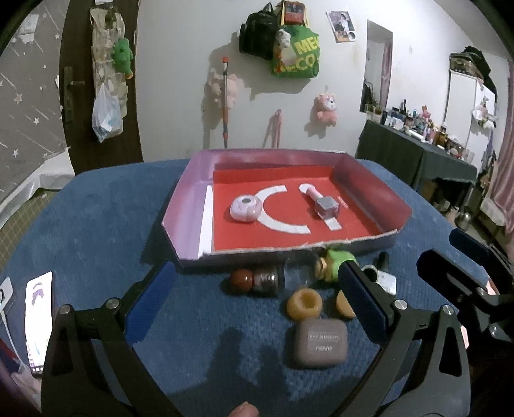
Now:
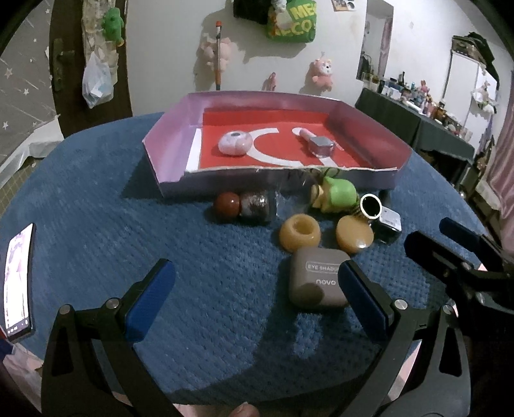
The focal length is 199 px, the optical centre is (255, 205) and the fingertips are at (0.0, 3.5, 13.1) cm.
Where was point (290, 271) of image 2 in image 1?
[295, 338]
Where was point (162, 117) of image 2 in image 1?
[177, 184]
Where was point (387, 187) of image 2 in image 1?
[387, 245]
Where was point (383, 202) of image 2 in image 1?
[381, 267]
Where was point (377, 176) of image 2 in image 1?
[378, 241]
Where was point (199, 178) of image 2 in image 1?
[216, 258]
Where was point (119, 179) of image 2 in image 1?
[137, 240]
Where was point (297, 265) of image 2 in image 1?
[301, 334]
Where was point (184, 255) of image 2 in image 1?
[206, 324]
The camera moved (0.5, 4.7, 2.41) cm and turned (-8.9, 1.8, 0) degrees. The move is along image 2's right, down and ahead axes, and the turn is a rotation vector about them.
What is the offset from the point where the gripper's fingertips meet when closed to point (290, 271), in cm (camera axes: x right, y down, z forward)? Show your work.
Match in image 1: (295, 338)
Lens distortion: too large to triangulate
Depth ≈ 14.1 cm
Right of the camera ≈ 2.6 cm
Down from the camera ≈ 4.9 cm
From the fingertips = (right, down, depth) - fingertips = (2.6, 4.9, 14.1) - (0.0, 3.5, 13.1) = (2.6, 1.4, 1.0) cm
Would the fingertips close on that exact spot? maybe
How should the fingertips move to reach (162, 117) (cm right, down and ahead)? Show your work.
Match in image 1: (177, 184)
Lens distortion: too large to triangulate
Depth ≈ 19.9 cm
Right of the camera ≈ -10.9 cm
Down from the camera ≈ -10.4 cm
From the fingertips = (right, down, depth) - fingertips = (-10.9, -10.4, 19.9) - (0.0, 3.5, 13.1) = (-10.9, -13.9, 6.8) cm
Would the fingertips close on that exact spot? no
